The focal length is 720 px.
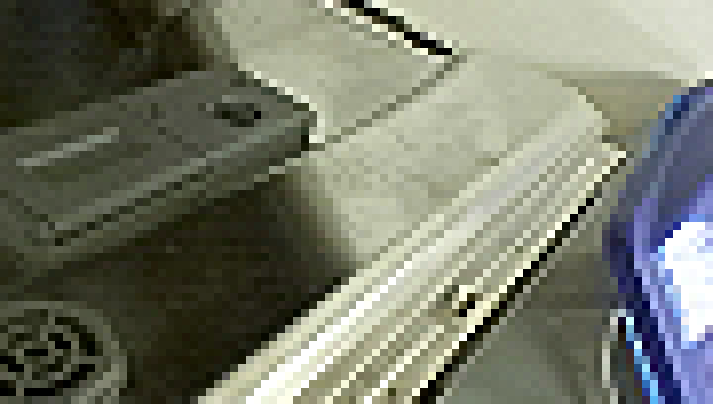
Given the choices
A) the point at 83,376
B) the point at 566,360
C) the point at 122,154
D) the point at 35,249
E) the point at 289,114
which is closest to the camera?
the point at 83,376

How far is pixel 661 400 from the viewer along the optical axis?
643 mm

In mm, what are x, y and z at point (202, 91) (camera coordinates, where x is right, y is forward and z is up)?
(-92, 438, 65)

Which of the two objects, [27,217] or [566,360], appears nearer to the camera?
[27,217]

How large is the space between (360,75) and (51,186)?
0.28 meters

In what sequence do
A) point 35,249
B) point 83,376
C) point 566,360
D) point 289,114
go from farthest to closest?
point 566,360
point 289,114
point 35,249
point 83,376

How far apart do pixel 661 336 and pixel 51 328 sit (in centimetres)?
53.7

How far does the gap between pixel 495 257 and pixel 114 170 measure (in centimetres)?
21.2

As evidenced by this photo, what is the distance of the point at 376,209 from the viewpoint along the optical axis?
376mm

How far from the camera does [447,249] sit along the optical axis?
0.38 meters

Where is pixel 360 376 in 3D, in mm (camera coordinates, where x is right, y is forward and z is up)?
(2, 305, -75)

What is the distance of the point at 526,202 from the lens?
17.78 inches

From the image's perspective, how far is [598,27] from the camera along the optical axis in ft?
3.35

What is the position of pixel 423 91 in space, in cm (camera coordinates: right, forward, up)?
(4.7, 51.1, 7.7)

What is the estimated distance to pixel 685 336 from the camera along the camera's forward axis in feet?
2.13

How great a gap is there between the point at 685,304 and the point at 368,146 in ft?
1.28

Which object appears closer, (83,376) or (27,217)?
(83,376)

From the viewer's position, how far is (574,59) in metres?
1.05

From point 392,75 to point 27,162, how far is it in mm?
297

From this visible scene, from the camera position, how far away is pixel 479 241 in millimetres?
402

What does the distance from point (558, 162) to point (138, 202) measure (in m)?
0.29

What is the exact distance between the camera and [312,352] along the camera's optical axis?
27.8 cm

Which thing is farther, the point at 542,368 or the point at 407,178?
the point at 542,368
